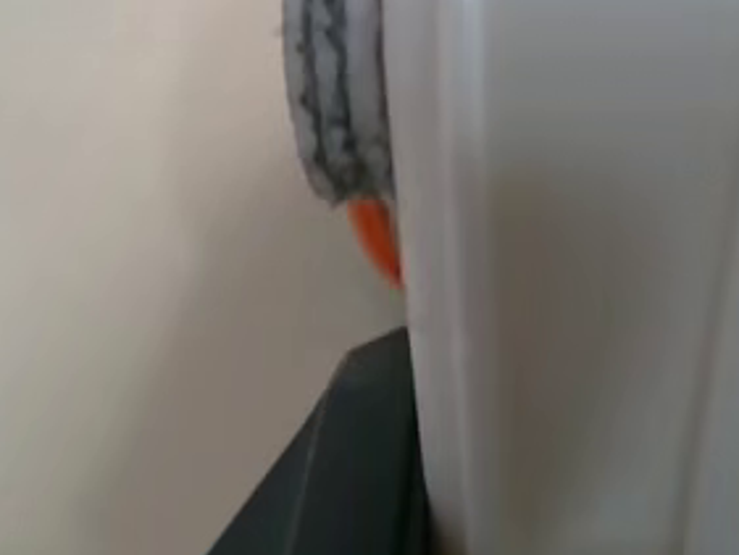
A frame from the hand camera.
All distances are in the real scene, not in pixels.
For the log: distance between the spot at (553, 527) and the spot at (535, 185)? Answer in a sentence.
The distance is about 20 mm.
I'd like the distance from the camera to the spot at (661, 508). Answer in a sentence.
I'd estimate 58 mm.
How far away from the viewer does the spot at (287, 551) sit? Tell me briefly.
Depth: 61 mm.
